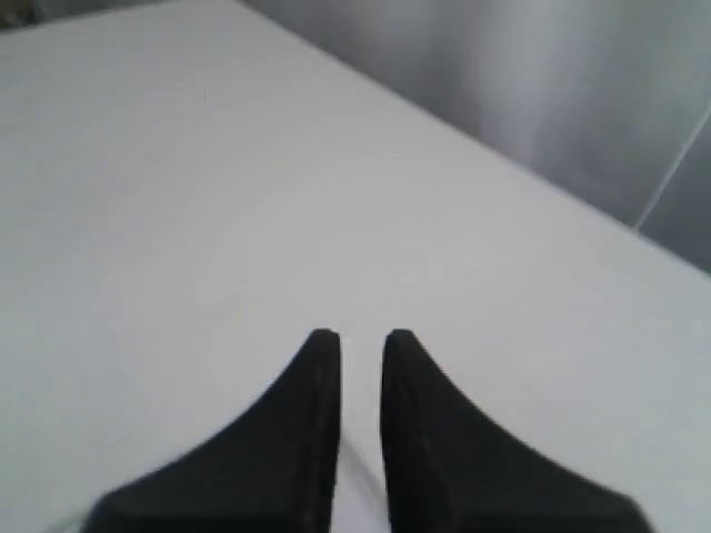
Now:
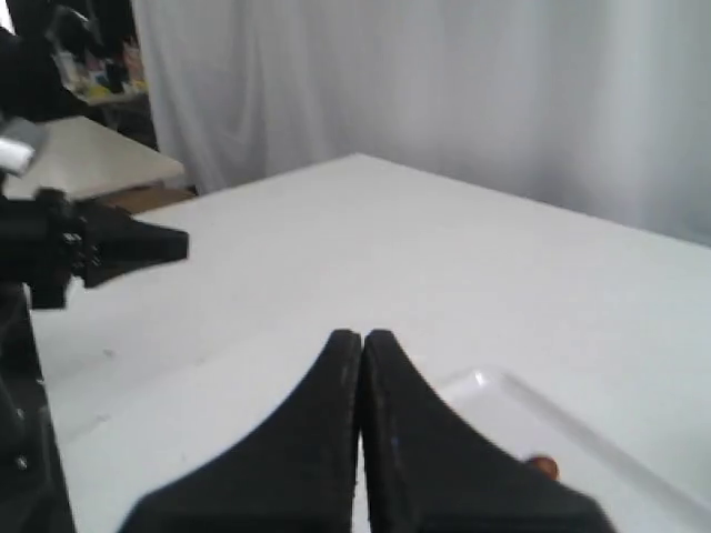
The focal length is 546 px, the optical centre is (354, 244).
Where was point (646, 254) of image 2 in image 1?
[531, 205]
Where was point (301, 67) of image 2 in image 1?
out of view
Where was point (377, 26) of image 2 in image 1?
out of view
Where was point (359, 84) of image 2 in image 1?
out of view
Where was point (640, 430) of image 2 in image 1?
hidden
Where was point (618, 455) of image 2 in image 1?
out of view
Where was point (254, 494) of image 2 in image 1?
on the gripper
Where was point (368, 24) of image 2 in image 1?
out of view
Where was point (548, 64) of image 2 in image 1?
out of view
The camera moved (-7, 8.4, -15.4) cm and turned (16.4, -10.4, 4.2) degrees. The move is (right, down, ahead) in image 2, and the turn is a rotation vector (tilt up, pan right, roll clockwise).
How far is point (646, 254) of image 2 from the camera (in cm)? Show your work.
Match in image 1: (531, 205)
Lens distortion: small
Without the rotation = (531, 205) rotated by (-16.4, 10.4, -4.2) degrees = (656, 348)
Disparity in y = 348 - 254 = 94 px
Pixels from centre = 348 - 244 = 104 px
Depth = (focal length * move down - pixels from centre * move ahead) / disparity = (546 * 8.4 - 104 * (-15.4)) / 94 = (4586.4 - (-1601.6)) / 94 = 6188 / 94 = 65.8 cm
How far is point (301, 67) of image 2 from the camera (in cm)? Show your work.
Match in image 1: out of view, so can't triangulate
Estimated depth ~ 123.0 cm
